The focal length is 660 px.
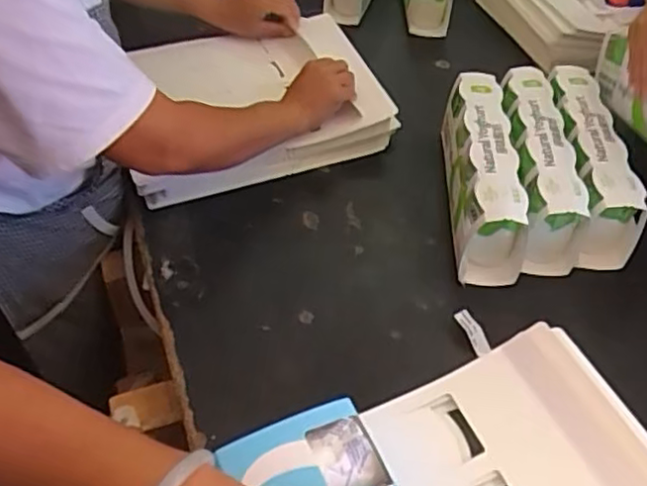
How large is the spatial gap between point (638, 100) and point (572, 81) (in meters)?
0.09

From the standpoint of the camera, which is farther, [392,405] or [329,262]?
[329,262]

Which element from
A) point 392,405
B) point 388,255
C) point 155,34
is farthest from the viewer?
point 155,34

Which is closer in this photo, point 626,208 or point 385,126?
point 626,208

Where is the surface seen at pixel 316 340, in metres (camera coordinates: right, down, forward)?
(-0.007, 0.097, 0.670)

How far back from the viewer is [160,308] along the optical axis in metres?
0.68

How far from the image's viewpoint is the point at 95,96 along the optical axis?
1.835ft

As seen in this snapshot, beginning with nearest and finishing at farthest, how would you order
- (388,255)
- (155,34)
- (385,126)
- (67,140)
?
1. (67,140)
2. (388,255)
3. (385,126)
4. (155,34)

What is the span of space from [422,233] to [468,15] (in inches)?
20.28

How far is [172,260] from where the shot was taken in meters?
0.73

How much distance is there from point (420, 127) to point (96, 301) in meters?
0.48

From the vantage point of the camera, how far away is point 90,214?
0.74 m

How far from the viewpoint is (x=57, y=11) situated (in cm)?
53.4

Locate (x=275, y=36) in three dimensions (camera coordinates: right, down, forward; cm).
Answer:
(-6.9, -29.9, 95.0)

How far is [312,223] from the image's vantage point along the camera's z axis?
30.53 inches

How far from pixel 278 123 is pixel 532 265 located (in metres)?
0.33

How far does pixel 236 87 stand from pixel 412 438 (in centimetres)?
56.7

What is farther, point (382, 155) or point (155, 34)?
point (155, 34)

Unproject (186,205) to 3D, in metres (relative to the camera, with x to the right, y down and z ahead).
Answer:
(-0.160, -0.045, 0.783)

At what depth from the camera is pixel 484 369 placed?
0.50 meters

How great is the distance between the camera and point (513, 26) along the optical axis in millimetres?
1067

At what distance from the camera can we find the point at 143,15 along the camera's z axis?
94.0 centimetres

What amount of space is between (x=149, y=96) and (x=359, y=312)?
0.29 meters
